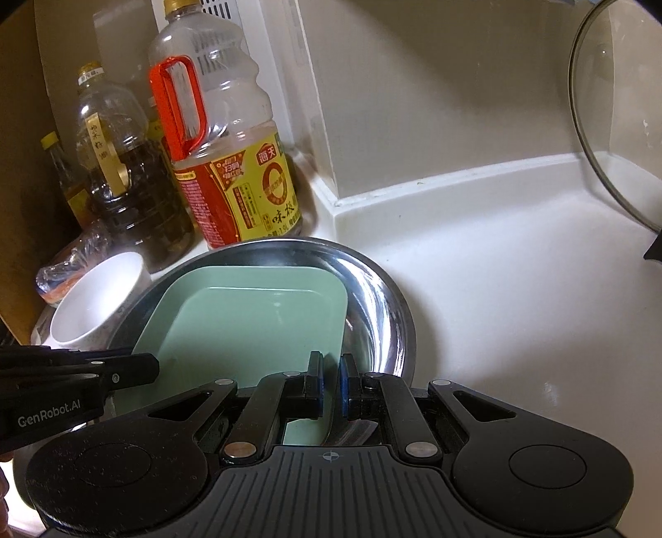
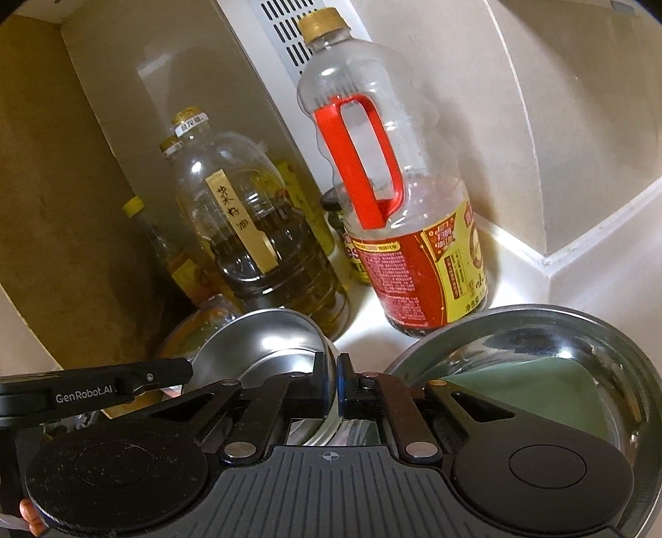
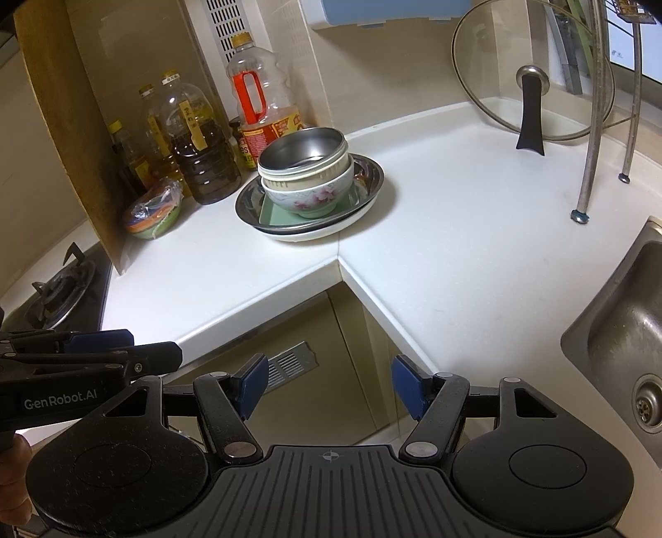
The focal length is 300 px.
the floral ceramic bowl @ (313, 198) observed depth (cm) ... 36
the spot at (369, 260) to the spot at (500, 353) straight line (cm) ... 18
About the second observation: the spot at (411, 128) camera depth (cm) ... 19
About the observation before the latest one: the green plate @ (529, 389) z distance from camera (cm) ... 17
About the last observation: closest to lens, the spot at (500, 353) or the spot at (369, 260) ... spot at (500, 353)
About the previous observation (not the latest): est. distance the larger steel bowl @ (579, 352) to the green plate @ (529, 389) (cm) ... 5
